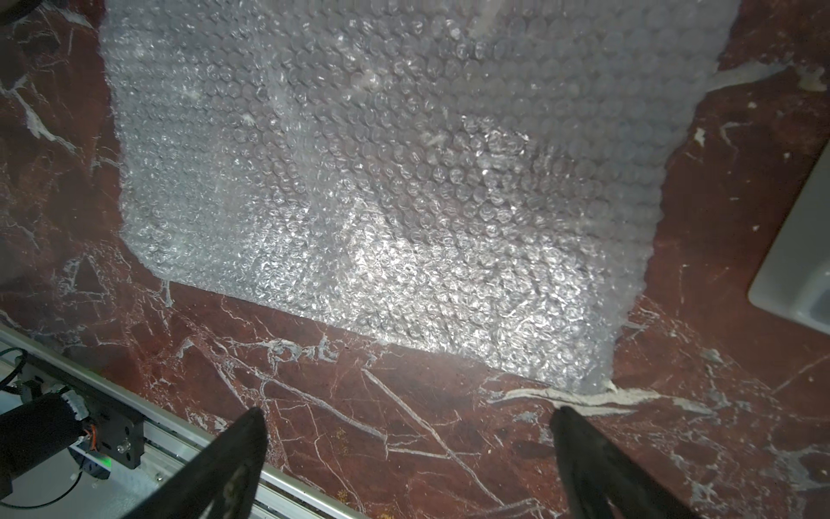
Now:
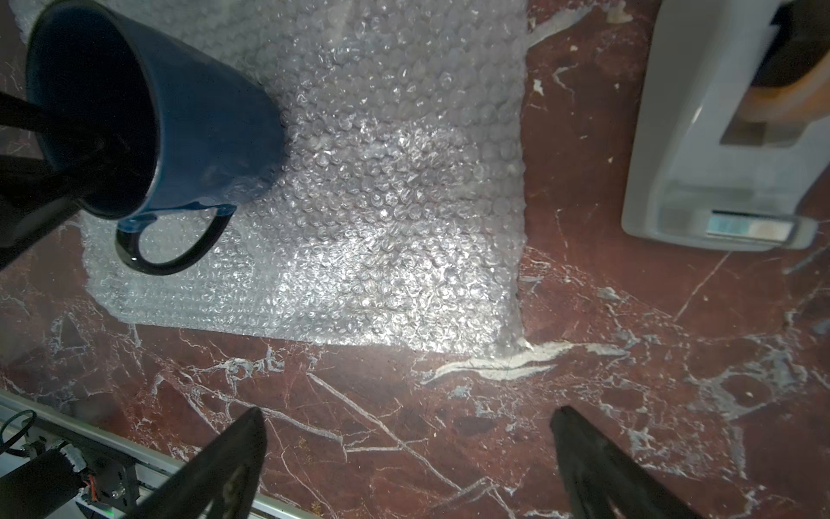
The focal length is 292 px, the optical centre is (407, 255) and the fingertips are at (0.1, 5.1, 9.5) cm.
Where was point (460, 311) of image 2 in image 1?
[553, 342]
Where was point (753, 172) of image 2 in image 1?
out of view
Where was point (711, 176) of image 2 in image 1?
out of view
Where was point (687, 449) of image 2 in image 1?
[746, 509]
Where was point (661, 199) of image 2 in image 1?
[825, 285]
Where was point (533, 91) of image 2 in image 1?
[693, 140]
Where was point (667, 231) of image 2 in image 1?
[815, 316]
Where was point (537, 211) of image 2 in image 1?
[661, 262]
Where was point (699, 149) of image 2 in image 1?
out of view
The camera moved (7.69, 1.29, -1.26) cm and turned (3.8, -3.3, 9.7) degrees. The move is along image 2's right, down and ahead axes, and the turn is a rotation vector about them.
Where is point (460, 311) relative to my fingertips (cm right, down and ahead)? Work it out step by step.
In image 1: (553, 342)
Lens distortion: small
With the camera's turn undone = (553, 342) rotated by (-3.8, 3.3, -9.7) degrees = (593, 338)
Parallax in x = 593 - 460 = 133 px
Pixels from centre = 593 - 407 = 186 px
Depth = (focal length · move right - pixels from centre · move ahead) / parallax = (292 · 7.69 - 186 · (-1.26)) / 133 = (2245.48 - (-234.36)) / 133 = 2479.84 / 133 = 18.6 cm
Right of the camera ≈ 3.4 cm
Down from the camera ≈ 3.3 cm
Offset = (right, down, depth) - fingertips = (3.4, 3.3, 18.6) - (0.1, 5.1, 9.5) = (3.3, -1.8, 9.1) cm
Between the fingers? no
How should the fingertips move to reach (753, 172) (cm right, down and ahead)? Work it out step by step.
In image 1: out of view, so can't triangulate
Depth by eye ≈ 11.5 cm
Right of the camera ≈ 13.7 cm
Down from the camera ≈ -3.1 cm
Offset = (right, down, depth) - fingertips = (13.7, -3.1, 11.5) - (0.1, 5.1, 9.5) = (13.6, -8.2, 2.0) cm
Between the fingers? no
